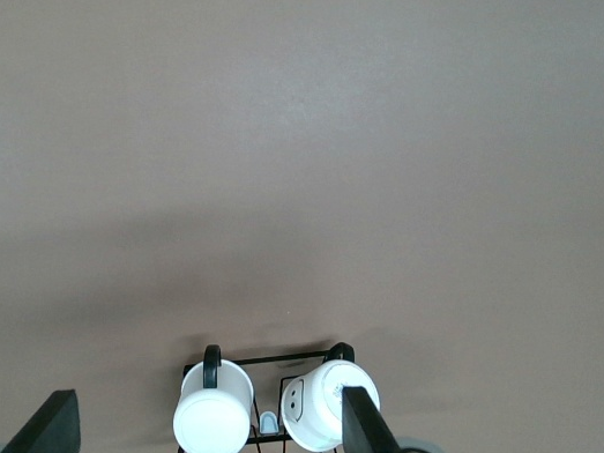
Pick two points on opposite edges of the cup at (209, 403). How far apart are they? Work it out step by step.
True span ≈ 7.9 cm
Edges: (181, 396), (249, 413)
Span in pixels = √((249 − 181)² + (413 − 396)²) = 70 px
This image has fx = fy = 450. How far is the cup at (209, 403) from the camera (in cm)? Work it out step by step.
Depth = focal length × true span ÷ span in pixels = 450 × 7.9 ÷ 70 = 50.8 cm
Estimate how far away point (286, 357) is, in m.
0.631
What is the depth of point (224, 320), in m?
0.626
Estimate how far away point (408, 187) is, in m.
0.588
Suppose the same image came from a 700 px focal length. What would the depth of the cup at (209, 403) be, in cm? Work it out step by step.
Depth = focal length × true span ÷ span in pixels = 700 × 7.9 ÷ 70 = 79.0 cm
